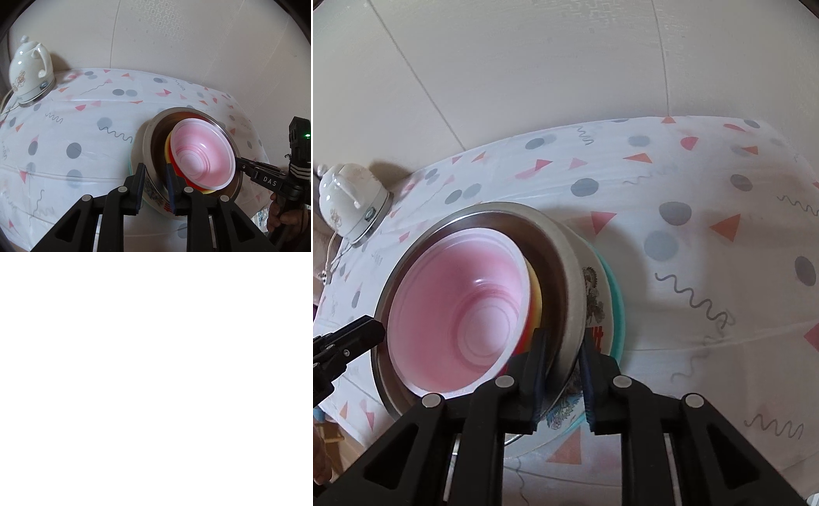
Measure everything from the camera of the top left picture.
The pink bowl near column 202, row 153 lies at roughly 18.6cm from the camera.
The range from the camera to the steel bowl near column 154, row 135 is 15.3cm.
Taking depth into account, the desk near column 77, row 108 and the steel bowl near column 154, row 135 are 19.4cm apart.
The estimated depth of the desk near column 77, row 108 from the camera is 22.4cm.
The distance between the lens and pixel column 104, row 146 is 19.7cm.
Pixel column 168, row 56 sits 35.7cm from the camera.
